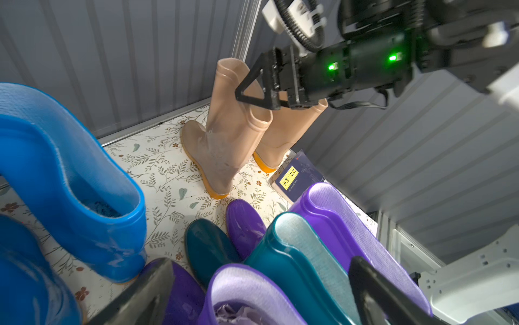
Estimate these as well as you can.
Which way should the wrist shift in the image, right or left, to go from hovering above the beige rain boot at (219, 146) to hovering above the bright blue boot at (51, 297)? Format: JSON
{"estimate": "left"}
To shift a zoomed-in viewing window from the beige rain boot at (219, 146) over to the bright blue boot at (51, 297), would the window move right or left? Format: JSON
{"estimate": "left"}
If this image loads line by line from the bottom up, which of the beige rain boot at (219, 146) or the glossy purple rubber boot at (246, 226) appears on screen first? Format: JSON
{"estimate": "the glossy purple rubber boot"}
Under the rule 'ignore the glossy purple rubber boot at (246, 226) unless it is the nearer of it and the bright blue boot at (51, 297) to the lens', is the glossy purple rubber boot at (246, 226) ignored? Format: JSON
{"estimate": "yes"}
